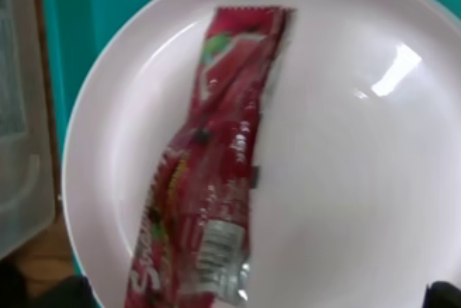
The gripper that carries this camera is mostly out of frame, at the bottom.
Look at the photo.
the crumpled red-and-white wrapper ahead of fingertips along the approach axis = 8.6 centimeters
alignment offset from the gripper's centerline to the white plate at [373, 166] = 4.8 centimeters right, 2.3 centimeters down
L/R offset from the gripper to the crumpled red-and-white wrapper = 2.2 centimeters left
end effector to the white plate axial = 9.7 centimeters
